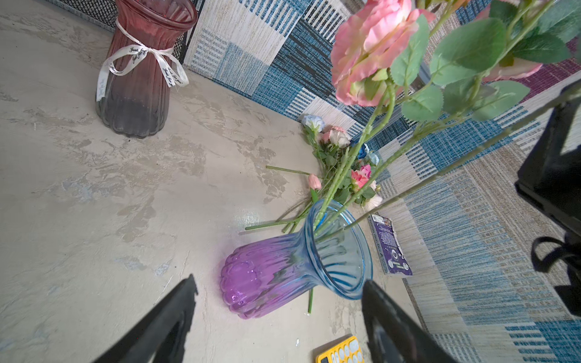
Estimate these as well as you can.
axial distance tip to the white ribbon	256 millimetres
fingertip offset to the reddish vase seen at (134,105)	left by 220 millimetres, then up by 38 millimetres, then forward by 268 millimetres
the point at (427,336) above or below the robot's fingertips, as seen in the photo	below
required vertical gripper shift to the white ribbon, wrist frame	up by 73 millimetres
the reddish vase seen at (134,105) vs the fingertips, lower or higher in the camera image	higher
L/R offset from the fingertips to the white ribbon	left by 145 millimetres
